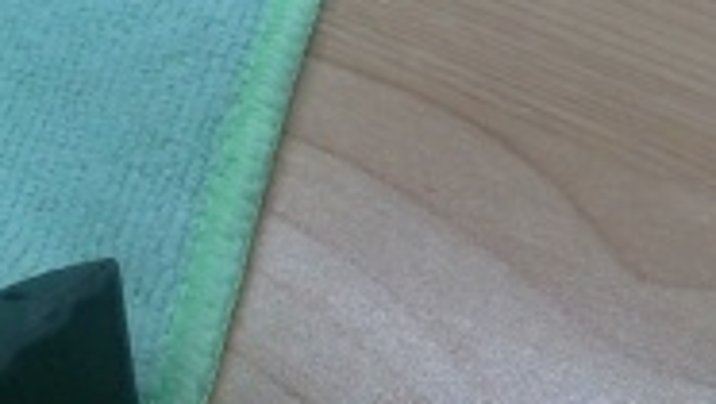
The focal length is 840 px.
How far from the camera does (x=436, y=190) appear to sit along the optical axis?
0.364ft

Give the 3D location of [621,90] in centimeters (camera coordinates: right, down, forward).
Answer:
(3.7, -1.6, 11.5)

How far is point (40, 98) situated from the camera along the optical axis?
11.1 cm

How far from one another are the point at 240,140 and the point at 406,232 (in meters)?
0.027

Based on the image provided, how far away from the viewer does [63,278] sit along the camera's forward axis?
0.082 metres

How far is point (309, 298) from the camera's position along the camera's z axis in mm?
106

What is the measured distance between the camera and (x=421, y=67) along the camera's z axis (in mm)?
121

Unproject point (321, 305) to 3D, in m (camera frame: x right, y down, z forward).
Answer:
(-0.004, 0.013, 0.105)

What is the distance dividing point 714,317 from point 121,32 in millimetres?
91

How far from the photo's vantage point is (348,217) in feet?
0.363

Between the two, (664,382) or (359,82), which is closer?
(664,382)

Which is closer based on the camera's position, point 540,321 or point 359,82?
point 540,321

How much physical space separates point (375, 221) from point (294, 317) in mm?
16

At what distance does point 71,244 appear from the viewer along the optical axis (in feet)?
0.332

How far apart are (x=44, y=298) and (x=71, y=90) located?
0.133 ft

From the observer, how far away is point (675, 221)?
104 mm

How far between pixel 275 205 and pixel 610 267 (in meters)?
0.044

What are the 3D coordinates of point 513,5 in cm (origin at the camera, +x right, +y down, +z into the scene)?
(2.4, -2.9, 12.5)

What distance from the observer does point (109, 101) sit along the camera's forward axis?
11.0cm

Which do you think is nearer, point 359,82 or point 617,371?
point 617,371
